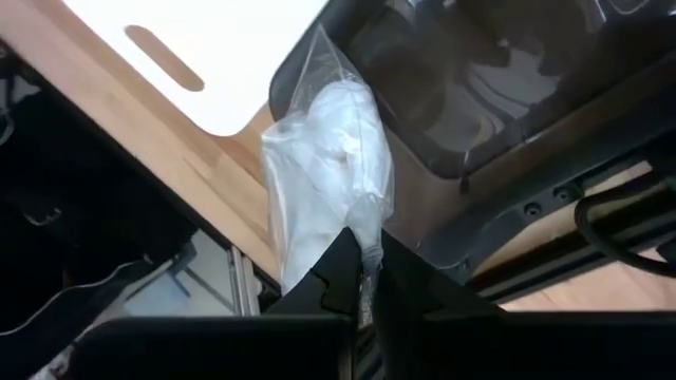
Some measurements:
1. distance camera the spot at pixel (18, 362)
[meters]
About 0.586 m
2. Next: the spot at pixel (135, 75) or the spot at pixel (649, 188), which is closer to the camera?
The spot at pixel (649, 188)
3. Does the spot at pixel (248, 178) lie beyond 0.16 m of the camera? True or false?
True
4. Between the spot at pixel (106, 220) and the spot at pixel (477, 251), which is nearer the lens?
The spot at pixel (477, 251)
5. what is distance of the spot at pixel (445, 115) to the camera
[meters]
About 0.223 m
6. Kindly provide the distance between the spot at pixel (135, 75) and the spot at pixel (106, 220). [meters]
About 0.508 m
